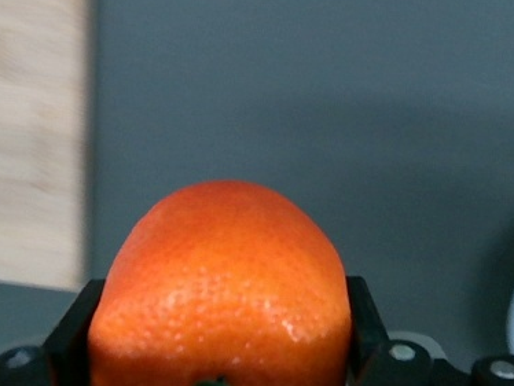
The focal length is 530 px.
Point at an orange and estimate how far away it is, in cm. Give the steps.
Location: (221, 326)
Edge pixels: (95, 313), (349, 313)
Apparent size = 349 − 95 = 254 px
True size ≈ 6.0 cm
Distance from the camera = focal length × true size ÷ apparent size = 530 × 6.0 ÷ 254 = 12.5 cm
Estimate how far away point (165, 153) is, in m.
0.388
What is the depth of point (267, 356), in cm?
11.4
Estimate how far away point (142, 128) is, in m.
0.382
